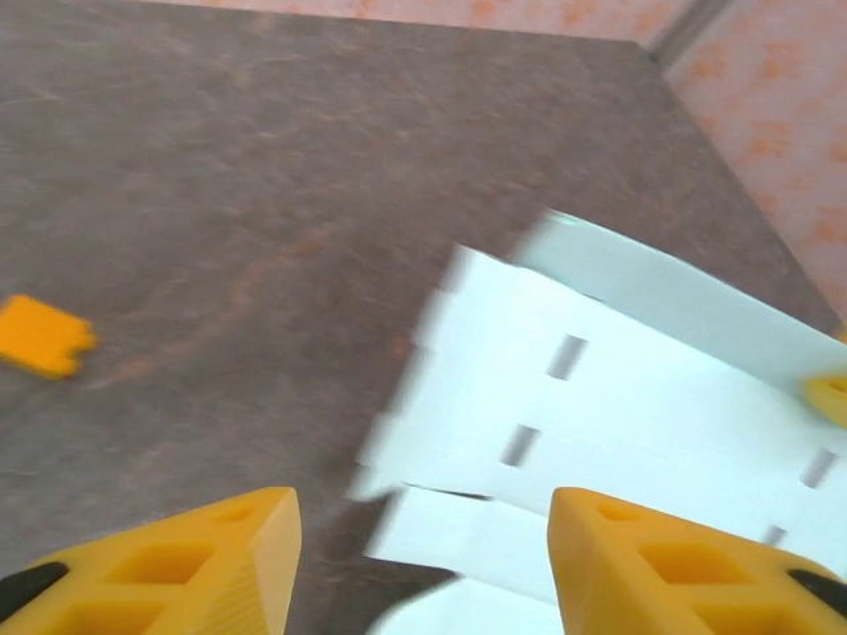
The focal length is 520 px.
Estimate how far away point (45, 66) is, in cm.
35.8
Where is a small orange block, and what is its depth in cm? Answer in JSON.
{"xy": [43, 338], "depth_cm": 26.7}
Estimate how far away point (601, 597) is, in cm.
6.9
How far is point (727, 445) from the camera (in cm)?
24.2
